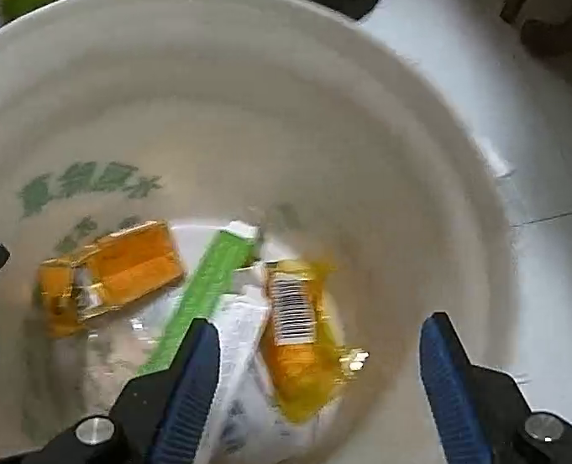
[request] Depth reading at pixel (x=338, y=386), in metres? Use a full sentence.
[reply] Relative to the camera, pixel (x=338, y=386) sits at a depth of 0.309 metres.
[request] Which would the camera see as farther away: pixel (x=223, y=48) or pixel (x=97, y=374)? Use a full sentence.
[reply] Between pixel (x=223, y=48) and pixel (x=97, y=374), the object deeper in the scene is pixel (x=97, y=374).
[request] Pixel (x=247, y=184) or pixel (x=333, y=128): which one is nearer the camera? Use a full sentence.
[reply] Between pixel (x=247, y=184) and pixel (x=333, y=128), the lens is nearest to pixel (x=333, y=128).
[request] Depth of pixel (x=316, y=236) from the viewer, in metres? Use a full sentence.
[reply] The z-distance from the camera to pixel (x=316, y=236) is 0.324 metres.
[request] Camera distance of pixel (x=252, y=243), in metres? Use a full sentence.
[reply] The scene depth at pixel (x=252, y=243) is 0.323 metres.
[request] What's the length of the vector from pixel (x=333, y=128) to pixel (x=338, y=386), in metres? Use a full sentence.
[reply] The vector from pixel (x=333, y=128) to pixel (x=338, y=386) has a length of 0.160 metres.
